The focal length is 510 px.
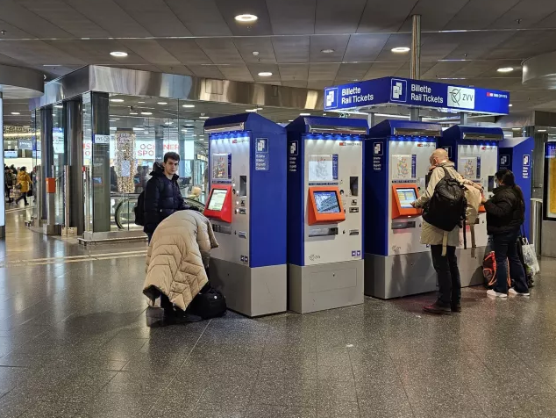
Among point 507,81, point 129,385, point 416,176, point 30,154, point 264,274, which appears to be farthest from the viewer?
point 30,154

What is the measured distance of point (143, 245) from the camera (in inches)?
421

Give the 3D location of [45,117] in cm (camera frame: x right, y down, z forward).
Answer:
(-605, -238, 1291)

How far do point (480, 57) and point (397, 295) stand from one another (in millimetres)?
5666

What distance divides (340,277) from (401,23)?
3958 millimetres

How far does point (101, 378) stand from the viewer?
3760mm

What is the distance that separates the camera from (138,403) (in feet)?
11.1

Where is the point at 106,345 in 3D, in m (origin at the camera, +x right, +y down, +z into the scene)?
(-1.52, 1.21, 4.50)

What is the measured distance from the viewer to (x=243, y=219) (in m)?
5.39

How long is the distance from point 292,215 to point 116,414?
2931 millimetres

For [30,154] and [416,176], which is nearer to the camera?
[416,176]

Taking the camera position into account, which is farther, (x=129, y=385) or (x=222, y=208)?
(x=222, y=208)

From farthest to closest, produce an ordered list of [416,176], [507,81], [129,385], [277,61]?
[507,81] > [277,61] > [416,176] > [129,385]

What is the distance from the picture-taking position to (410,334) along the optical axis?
16.3 feet

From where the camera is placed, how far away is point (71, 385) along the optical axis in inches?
144

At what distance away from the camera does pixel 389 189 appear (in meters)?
6.16

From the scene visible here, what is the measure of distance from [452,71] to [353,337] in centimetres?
801

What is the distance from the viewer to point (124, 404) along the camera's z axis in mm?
3359

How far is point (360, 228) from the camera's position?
234 inches

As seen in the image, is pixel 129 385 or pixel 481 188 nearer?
pixel 129 385

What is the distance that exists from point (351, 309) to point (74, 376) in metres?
3.05

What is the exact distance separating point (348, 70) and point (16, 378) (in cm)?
915

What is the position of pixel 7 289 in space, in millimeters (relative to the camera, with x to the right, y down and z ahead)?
(-3531, 1047, 6530)
